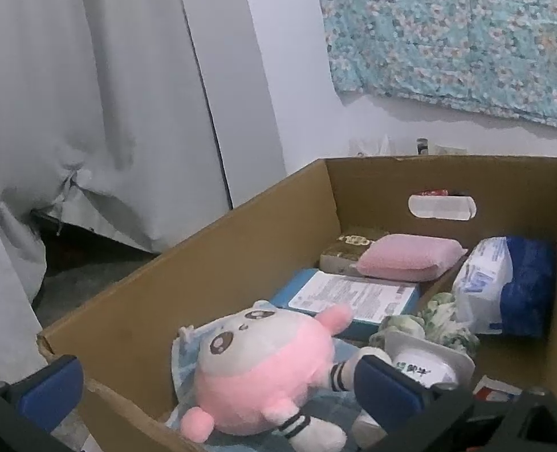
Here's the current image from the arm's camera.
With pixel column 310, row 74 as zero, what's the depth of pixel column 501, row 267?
-1.363 meters
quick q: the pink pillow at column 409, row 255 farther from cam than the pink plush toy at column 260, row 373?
Yes
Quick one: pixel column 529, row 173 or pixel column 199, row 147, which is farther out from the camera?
Pixel column 199, row 147
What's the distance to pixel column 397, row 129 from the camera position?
1.814 meters
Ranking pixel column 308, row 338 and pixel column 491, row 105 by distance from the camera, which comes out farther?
Pixel column 491, row 105
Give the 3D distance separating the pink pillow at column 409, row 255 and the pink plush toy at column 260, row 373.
0.195 meters
